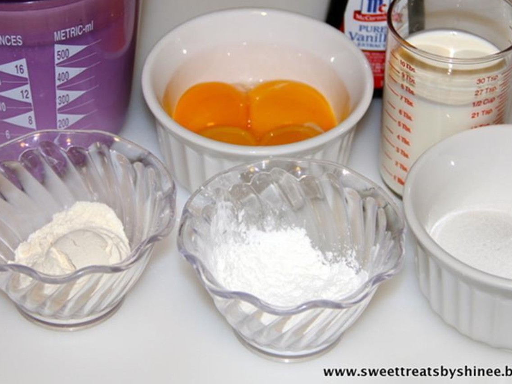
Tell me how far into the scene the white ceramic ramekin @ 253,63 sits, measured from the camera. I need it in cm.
about 73.6 cm
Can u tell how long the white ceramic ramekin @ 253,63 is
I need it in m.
about 0.097 m
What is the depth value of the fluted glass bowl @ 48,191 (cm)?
about 68.8 cm
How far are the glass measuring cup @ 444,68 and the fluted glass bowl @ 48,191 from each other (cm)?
about 17.0 cm
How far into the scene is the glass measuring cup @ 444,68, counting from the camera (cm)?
about 66.2 cm
